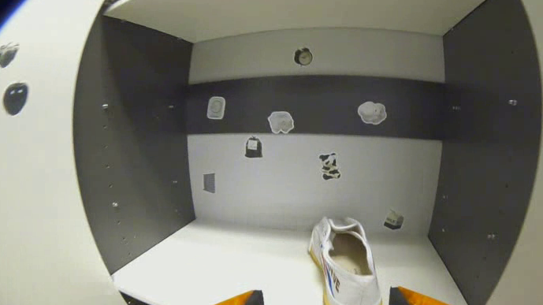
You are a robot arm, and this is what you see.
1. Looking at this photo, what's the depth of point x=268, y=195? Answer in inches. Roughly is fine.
18 in
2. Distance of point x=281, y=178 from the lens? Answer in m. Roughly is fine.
0.46 m
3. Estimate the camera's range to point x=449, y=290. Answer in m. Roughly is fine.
0.21 m
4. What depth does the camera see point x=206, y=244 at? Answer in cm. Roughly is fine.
41 cm
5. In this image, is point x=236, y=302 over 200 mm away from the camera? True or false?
false
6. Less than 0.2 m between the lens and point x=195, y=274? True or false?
false
